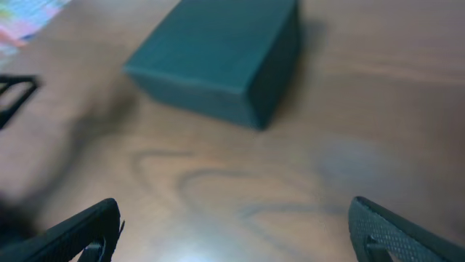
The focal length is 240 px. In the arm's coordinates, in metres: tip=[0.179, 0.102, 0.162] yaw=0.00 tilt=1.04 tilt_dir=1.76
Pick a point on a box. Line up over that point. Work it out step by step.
Box: pixel (212, 64)
Going straight down, the gripper lands at: (283, 257)
Gap right in the picture ≈ -0.049 m
Gap up in the picture ≈ 0.192 m
Picture right, in the arm's axes = (cos(yaw), sin(yaw)) = (cos(0.00), sin(0.00)) = (1.000, 0.000)
Picture up, in the arm's axes = (-sin(yaw), cos(yaw)) = (0.000, 1.000)
Move = gap right × picture right + gap up × picture up = -0.049 × (1.000, 0.000) + 0.192 × (0.000, 1.000) = (-0.049, 0.192) m
Target = tip + move = (0.179, 0.102) + (-0.049, 0.192) = (0.130, 0.294) m
Distance to move = √((-0.049)² + 0.192²) = 0.198 m
Lined up to begin with (within 0.02 m)? 0.198 ≥ 0.02, so no
